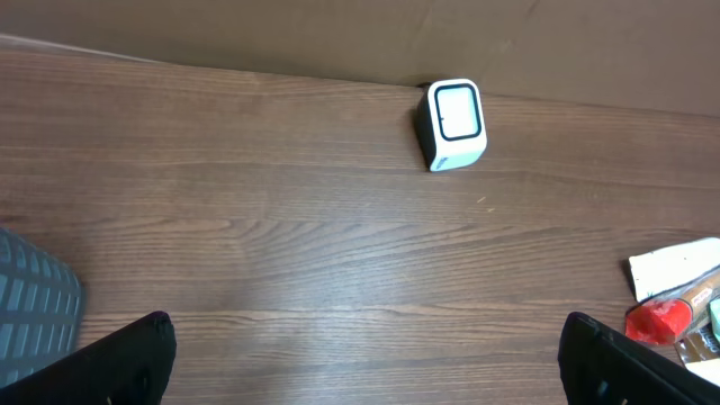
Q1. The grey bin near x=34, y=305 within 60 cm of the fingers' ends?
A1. yes

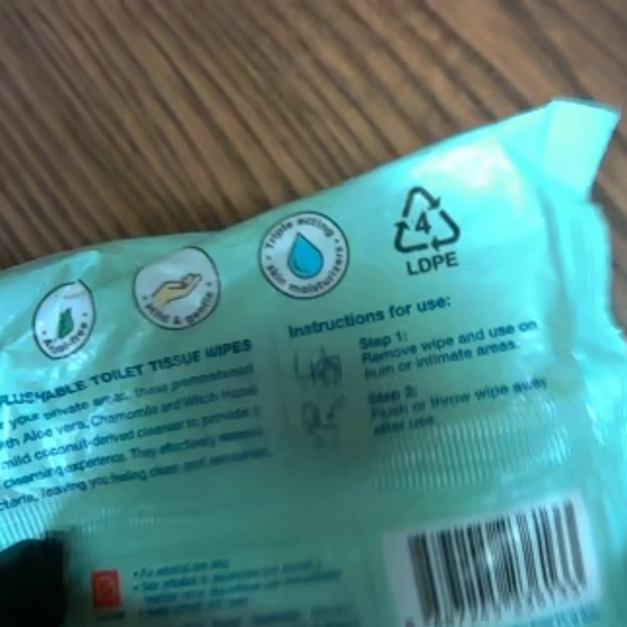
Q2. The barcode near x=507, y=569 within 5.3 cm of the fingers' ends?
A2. yes

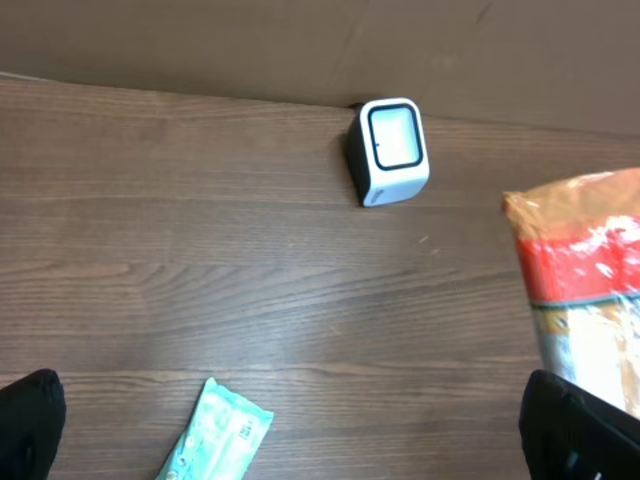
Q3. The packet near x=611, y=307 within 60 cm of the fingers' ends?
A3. yes

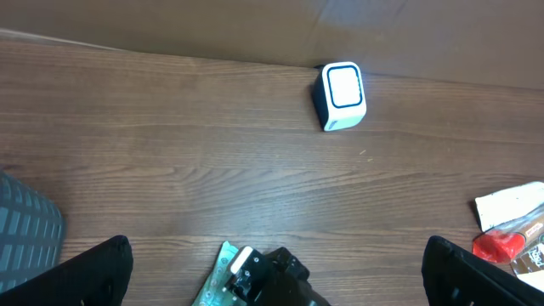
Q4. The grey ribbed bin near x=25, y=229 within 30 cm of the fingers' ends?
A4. no

